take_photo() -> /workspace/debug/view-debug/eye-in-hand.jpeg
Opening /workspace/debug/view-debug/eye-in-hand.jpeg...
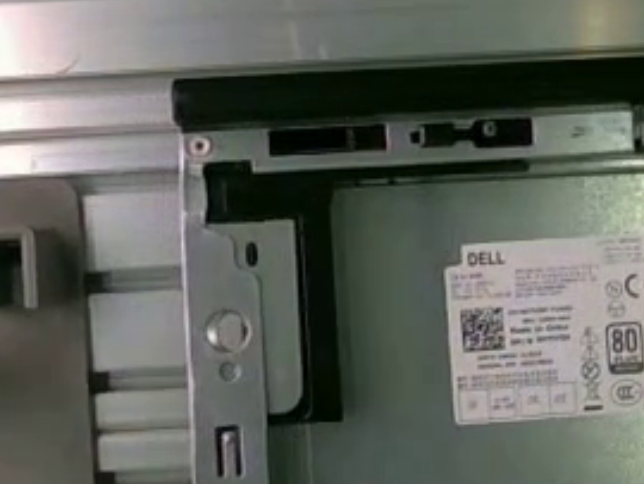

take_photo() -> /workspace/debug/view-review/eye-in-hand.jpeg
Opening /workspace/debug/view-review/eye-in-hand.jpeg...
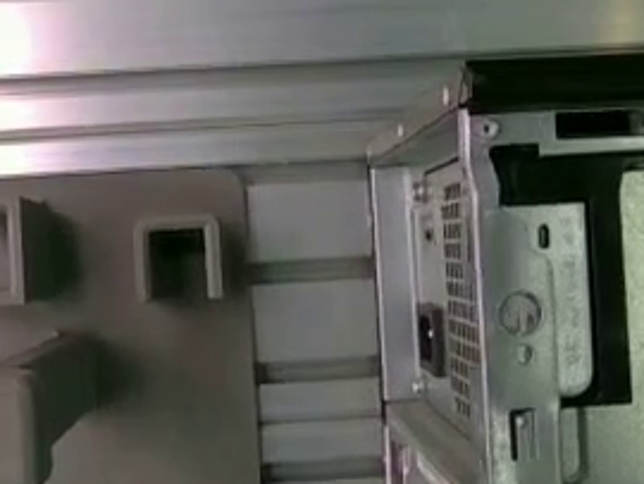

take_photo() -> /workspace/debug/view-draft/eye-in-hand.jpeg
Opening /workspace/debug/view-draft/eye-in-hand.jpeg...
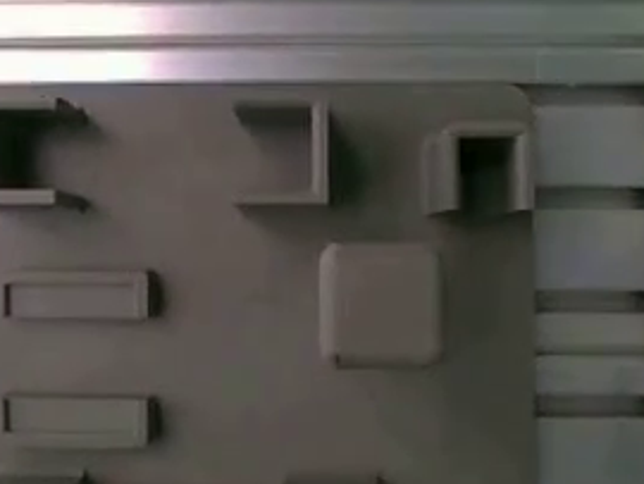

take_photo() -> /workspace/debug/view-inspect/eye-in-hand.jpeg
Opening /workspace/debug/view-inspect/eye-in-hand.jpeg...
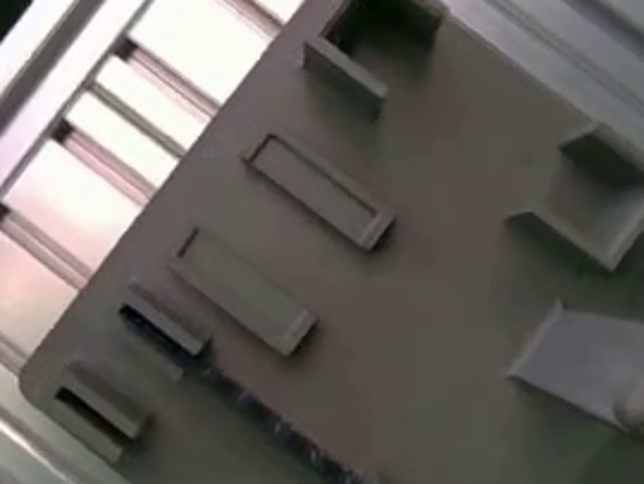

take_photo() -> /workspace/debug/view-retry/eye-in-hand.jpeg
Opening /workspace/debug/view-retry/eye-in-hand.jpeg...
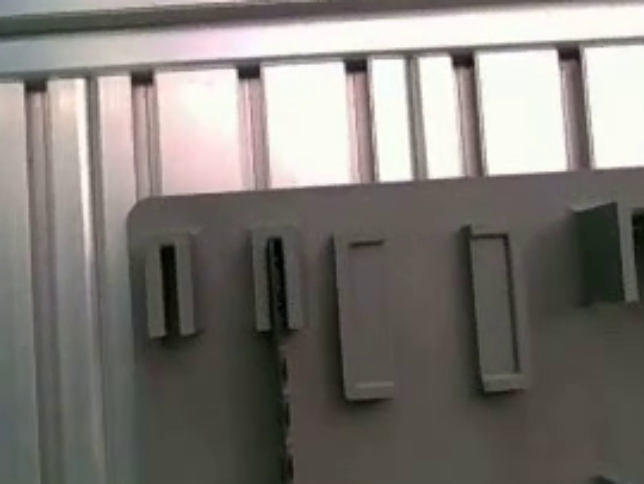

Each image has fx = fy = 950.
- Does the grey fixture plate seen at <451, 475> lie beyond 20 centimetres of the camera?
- Yes
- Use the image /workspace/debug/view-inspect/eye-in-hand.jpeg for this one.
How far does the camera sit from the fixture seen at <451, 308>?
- About 34.9 centimetres
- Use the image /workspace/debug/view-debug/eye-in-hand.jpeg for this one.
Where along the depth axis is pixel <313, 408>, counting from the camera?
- About 21.3 centimetres
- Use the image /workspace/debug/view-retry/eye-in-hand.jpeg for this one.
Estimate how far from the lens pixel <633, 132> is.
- About 35.5 centimetres
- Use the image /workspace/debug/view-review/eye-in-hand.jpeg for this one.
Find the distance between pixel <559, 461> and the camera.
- About 21.3 centimetres
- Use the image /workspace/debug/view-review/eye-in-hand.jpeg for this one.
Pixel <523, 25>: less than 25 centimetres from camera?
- No
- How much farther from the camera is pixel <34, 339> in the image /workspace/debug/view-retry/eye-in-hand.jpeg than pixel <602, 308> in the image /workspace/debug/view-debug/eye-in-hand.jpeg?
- 10.7 centimetres
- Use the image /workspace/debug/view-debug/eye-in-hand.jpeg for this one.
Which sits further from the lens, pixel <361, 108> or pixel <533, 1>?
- Pixel <533, 1>
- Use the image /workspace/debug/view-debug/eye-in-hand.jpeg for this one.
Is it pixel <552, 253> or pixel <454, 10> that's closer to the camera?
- Pixel <552, 253>
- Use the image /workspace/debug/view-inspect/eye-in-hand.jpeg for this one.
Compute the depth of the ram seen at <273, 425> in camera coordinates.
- About 33.7 centimetres
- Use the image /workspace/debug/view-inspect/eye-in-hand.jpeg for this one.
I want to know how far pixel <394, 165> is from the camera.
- About 34.9 centimetres
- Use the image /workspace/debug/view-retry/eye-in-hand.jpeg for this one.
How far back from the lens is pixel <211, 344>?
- About 33.4 centimetres
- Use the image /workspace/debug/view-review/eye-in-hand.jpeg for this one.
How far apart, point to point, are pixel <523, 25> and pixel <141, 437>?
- About 22.4 centimetres
